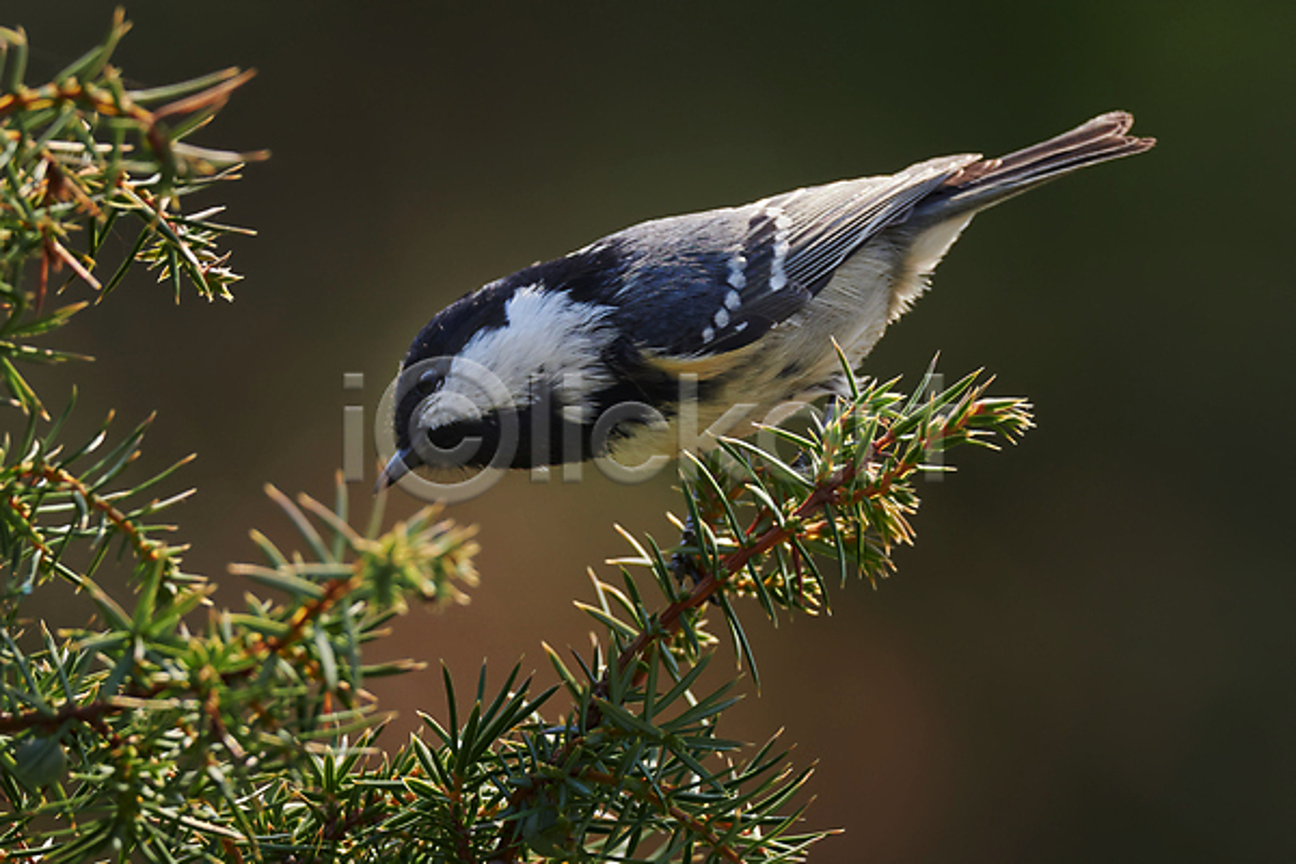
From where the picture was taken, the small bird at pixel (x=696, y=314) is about 7.4 in away.
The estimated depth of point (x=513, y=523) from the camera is 9.8 in.
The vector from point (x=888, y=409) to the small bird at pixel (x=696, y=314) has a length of 2.8 in.
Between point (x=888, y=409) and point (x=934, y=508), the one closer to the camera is point (x=888, y=409).
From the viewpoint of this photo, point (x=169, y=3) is 9.2 in away.
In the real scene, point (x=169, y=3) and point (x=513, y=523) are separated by 4.0 in, point to point.
